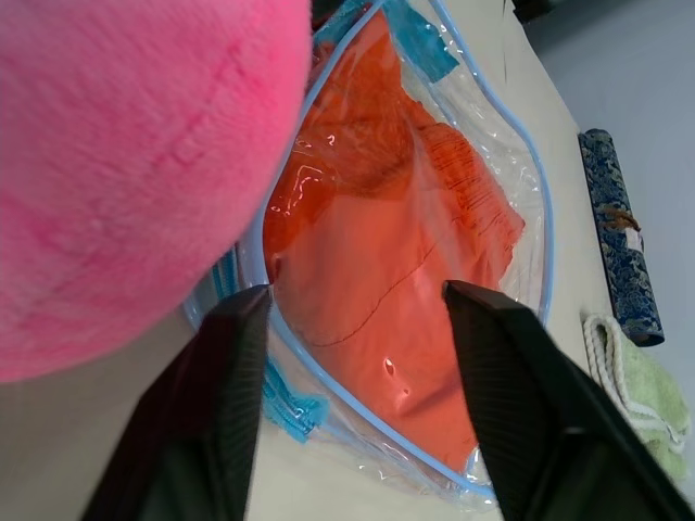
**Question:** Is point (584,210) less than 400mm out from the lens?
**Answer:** no

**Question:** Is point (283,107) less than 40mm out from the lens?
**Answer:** no

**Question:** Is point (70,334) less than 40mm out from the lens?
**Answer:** no

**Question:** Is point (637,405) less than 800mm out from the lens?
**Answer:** yes

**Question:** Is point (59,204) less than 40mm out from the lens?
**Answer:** no

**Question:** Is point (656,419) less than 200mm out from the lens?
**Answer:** no

